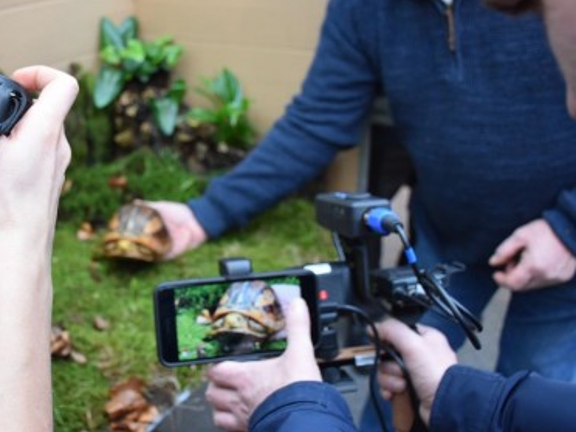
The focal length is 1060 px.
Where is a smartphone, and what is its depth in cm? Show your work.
Pixel: (229, 316)
Edges: (157, 332), (316, 298)
Apparent span = sqrt((316 - 157)^2 + (332 - 298)^2) = 163 px
True span: about 14.0 cm
Depth = focal length * true span / apparent span = 1060 * 14.0 / 163 = 91.0 cm
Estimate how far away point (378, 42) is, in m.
1.214
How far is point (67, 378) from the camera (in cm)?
109.1
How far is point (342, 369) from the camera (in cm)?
94.9
